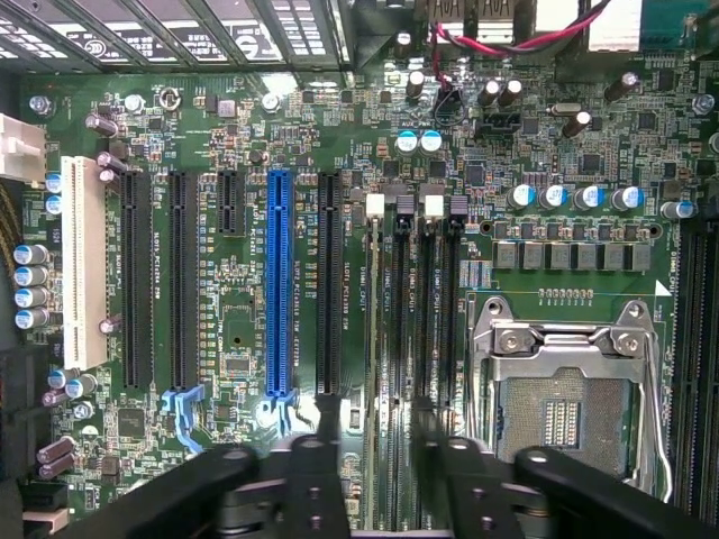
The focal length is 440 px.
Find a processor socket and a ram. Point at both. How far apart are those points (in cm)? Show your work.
Processor socket: pixel (561, 404), depth ≈ 17.9 cm
Ram: pixel (373, 362), depth ≈ 18.3 cm
Difference across the image ≈ 7.8 cm
Depth difference = 18.3 - 17.9 = 0.4 cm
Distance = √(difference across the image² + depth difference²) = √(7.8² + 0.4²) = 7.8 cm
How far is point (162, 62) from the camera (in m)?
0.177
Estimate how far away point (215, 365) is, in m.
0.190
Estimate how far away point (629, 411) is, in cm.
17.8
